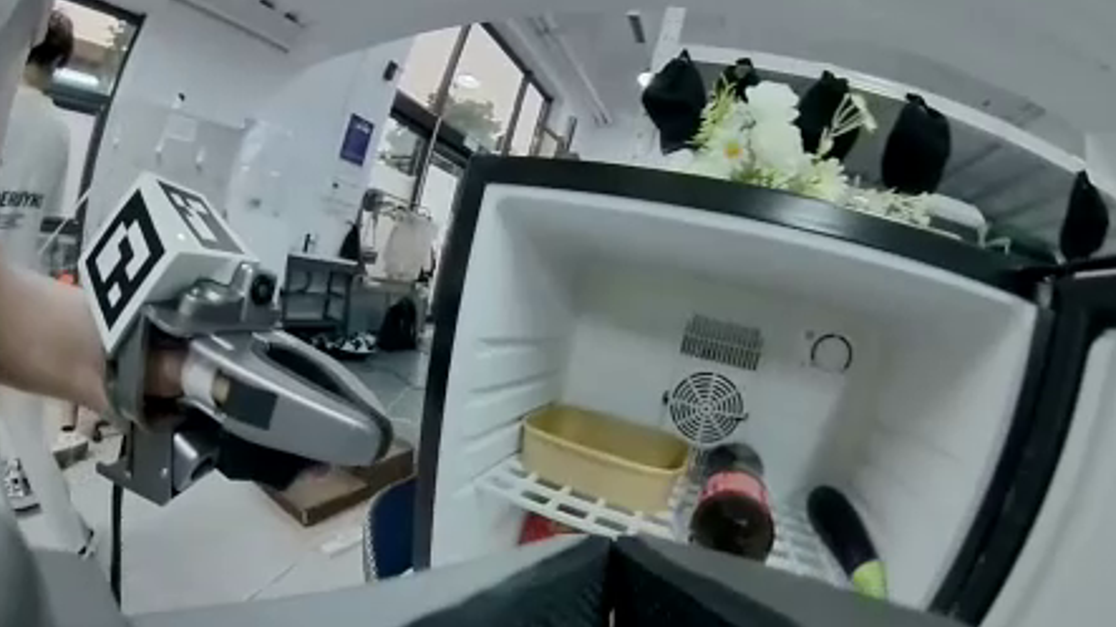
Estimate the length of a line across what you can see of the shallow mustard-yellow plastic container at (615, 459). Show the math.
Physical size: about 14.4 cm
Edges: (524, 430), (674, 480)
Size in pixels = sqrt((674 - 524)^2 + (480 - 430)^2) = 158 px
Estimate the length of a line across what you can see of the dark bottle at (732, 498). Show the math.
Physical size: about 4.8 cm
Edges: (702, 491), (769, 507)
Size in pixels = sqrt((769 - 702)^2 + (507 - 491)^2) = 69 px
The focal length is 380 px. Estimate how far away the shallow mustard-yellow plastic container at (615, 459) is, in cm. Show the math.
Depth = focal length * physical size / size in pixels = 380 * 14.4 / 158 = 34.6 cm
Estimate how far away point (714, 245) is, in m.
0.259
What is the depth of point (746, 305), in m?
0.405
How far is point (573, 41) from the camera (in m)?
4.386
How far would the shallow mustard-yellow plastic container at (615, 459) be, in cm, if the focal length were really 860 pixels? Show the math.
Depth = focal length * physical size / size in pixels = 860 * 14.4 / 158 = 78.4 cm
